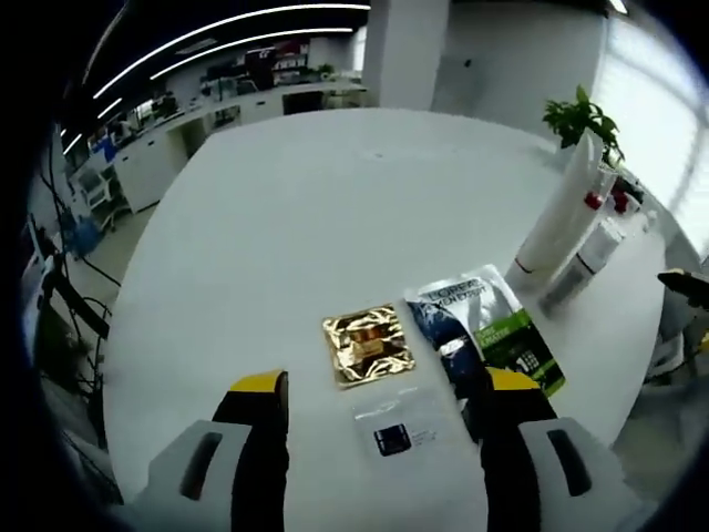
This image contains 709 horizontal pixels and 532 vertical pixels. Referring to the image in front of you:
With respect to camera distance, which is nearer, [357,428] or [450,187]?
[357,428]

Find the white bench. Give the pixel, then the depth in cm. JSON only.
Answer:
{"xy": [299, 211], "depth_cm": 29.4}

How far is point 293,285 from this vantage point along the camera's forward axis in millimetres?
217

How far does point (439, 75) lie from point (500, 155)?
10.085 ft

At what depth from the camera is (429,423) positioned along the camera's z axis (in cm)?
14.6

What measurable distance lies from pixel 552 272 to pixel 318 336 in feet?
0.824

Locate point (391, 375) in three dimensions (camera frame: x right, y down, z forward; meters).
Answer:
(0.011, 0.079, 0.170)

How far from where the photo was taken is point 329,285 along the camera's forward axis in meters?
0.221

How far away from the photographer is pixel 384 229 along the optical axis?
0.915 feet

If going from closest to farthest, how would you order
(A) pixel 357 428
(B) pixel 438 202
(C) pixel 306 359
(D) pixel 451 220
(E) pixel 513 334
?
(A) pixel 357 428 < (C) pixel 306 359 < (E) pixel 513 334 < (D) pixel 451 220 < (B) pixel 438 202

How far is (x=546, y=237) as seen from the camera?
17.6 centimetres

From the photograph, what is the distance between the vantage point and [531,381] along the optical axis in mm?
77

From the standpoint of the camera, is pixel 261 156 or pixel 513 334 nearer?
pixel 513 334

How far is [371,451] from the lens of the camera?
0.428 feet

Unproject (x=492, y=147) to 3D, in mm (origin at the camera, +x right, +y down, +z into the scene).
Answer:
(362, -396, 603)

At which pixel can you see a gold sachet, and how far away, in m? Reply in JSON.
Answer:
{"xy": [367, 345], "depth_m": 0.185}

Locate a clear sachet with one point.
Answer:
[399, 427]

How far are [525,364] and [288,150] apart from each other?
1.831 feet

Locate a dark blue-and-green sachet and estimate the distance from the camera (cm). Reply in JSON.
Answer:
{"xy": [487, 328], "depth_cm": 19.5}

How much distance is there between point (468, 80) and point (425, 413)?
3.355 m

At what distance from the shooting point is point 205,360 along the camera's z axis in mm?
155
